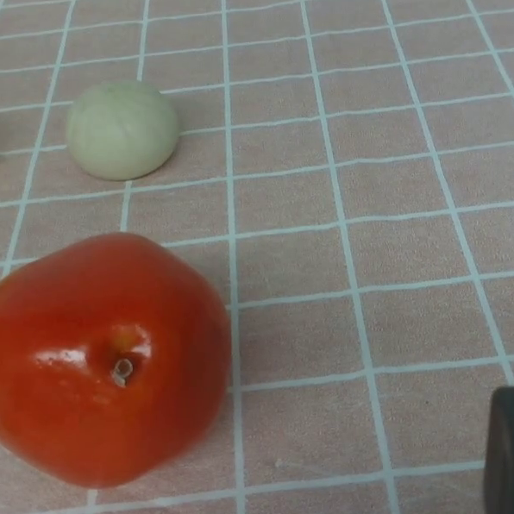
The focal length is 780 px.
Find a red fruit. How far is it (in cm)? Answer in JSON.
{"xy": [99, 358], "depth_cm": 21.2}
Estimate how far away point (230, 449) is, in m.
0.264
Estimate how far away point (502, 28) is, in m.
0.440
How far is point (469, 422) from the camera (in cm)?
26.3
